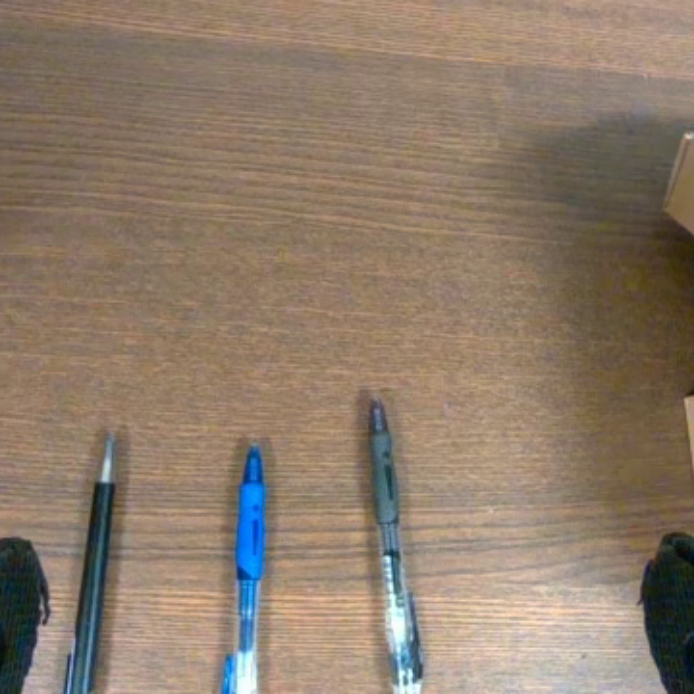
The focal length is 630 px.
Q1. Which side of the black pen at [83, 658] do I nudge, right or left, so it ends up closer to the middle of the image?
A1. left

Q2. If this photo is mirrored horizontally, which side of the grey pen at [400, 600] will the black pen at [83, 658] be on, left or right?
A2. right

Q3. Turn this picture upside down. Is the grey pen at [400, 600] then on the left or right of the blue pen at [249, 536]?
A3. left

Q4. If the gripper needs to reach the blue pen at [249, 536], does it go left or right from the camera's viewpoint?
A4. left

